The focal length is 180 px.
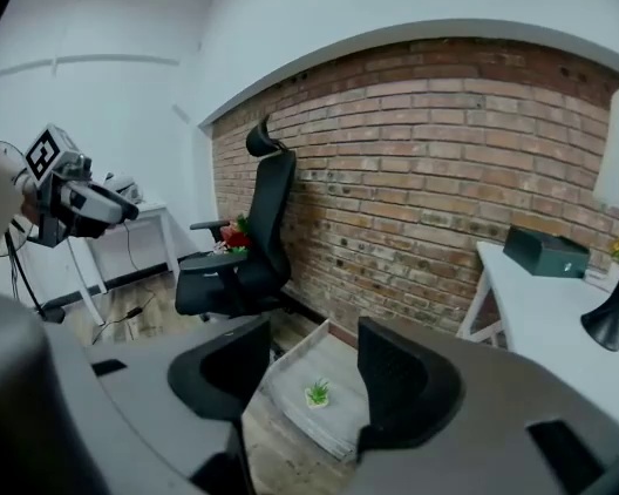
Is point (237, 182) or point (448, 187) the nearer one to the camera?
point (448, 187)

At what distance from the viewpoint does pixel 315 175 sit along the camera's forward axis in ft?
2.651

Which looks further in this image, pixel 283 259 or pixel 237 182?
pixel 237 182

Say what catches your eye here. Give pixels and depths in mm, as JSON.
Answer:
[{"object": "grey tray", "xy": [291, 367], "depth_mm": 531}, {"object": "small green plant", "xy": [318, 394], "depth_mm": 392}]

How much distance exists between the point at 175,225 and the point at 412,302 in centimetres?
203.0

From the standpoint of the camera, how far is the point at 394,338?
0.231ft

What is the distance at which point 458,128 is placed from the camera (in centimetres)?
38.7

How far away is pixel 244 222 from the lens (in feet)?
3.852

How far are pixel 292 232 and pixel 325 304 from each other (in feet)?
1.526

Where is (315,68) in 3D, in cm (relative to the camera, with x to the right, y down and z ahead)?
(2.5, -85.1, 61.0)

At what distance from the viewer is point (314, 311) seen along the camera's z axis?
3.685ft

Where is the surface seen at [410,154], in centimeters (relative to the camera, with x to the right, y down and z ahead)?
(35.6, -32.1, 51.8)

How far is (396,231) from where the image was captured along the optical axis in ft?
2.103

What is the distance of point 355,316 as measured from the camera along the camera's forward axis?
0.909m

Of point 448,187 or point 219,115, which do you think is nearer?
point 448,187

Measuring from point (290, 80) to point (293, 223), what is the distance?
31.84 inches

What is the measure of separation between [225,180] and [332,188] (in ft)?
3.684

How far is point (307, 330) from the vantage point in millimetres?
1088
